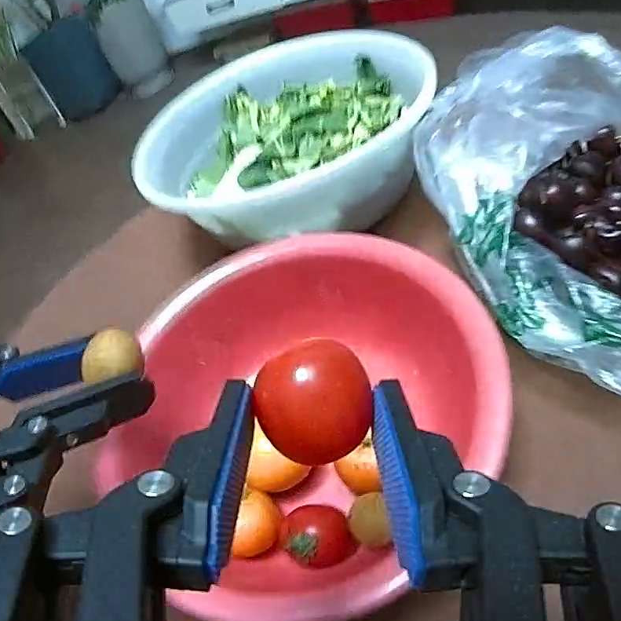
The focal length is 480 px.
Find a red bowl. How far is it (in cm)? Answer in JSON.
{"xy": [415, 324], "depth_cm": 23.1}
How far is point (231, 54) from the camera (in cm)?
200.8
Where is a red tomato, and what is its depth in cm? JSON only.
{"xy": [310, 395], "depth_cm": 10.8}
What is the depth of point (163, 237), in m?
0.413
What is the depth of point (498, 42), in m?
1.439
